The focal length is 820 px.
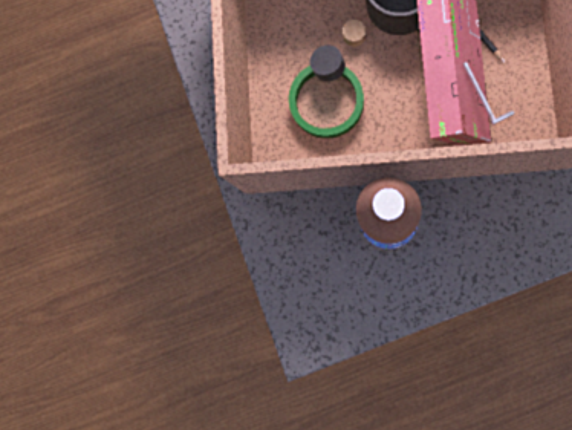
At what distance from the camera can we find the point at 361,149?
3.340 feet

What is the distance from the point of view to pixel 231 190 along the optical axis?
1.037 metres

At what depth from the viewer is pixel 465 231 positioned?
39.23 inches

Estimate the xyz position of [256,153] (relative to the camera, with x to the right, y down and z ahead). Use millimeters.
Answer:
(-37, -77, 1034)

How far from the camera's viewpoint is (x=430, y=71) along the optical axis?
35.21 inches

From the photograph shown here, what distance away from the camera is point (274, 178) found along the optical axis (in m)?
0.913

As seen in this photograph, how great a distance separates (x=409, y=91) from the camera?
40.04 inches

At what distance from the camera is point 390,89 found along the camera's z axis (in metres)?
1.020

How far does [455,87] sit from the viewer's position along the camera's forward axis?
87.6 cm

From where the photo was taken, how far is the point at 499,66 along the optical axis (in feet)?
3.299
